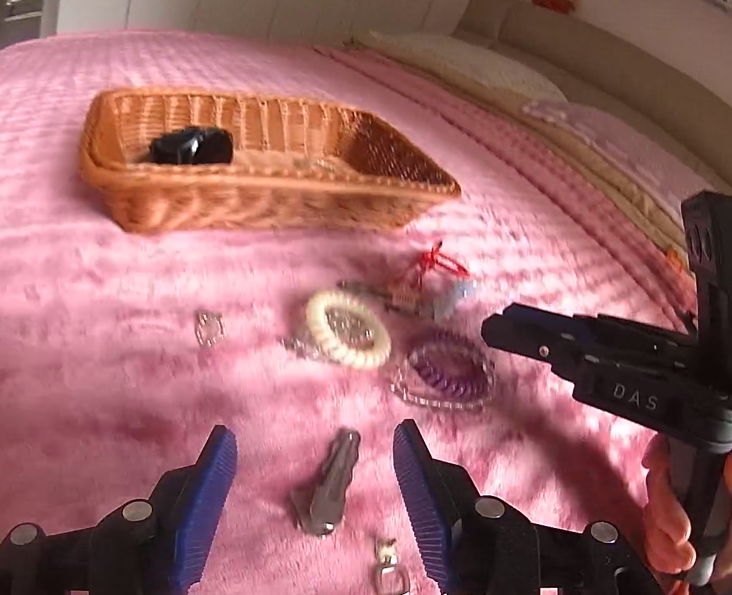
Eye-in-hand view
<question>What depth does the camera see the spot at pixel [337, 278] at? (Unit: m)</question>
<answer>about 0.269 m</answer>
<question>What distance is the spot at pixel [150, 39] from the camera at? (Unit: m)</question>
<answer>about 0.840 m</answer>
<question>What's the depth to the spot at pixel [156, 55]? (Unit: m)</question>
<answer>about 0.675 m</answer>
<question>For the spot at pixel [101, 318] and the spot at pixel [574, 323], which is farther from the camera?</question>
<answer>the spot at pixel [574, 323]</answer>
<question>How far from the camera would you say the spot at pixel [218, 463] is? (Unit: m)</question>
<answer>about 0.093 m</answer>
